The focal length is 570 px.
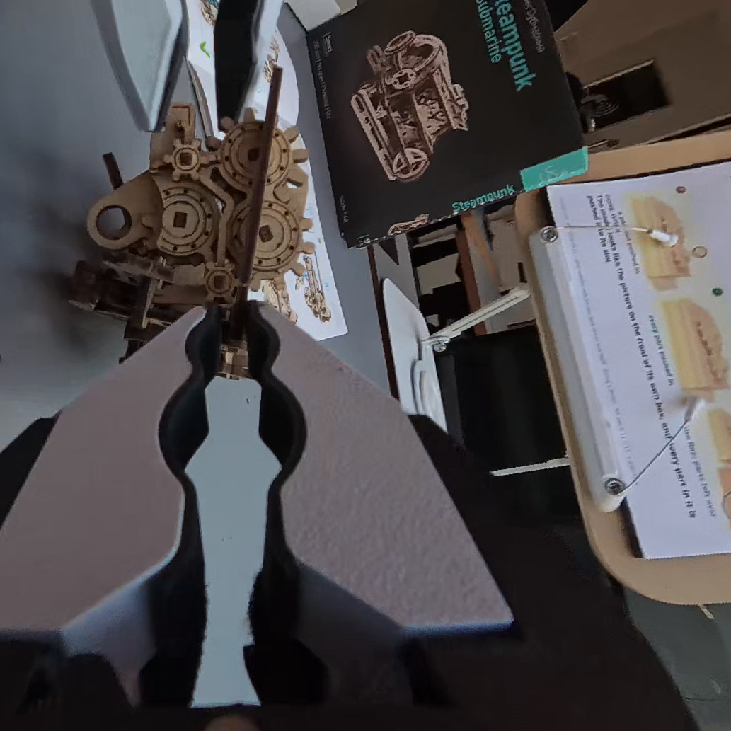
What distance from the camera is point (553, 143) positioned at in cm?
40.9

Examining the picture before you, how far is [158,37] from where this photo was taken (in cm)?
12.4

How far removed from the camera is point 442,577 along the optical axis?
0.074m

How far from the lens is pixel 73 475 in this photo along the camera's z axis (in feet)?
0.251

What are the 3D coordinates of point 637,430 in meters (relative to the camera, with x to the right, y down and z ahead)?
(0.181, 0.046, 0.456)

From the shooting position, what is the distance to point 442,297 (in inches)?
73.38

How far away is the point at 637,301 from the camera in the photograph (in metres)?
0.483

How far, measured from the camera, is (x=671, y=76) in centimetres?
472.8

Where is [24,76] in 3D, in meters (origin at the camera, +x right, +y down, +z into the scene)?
(-0.111, -0.094, 0.163)

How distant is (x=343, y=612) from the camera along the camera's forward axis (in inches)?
2.70

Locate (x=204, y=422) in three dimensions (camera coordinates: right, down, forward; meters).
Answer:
(-0.032, 0.011, 0.105)

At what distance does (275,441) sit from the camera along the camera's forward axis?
107mm
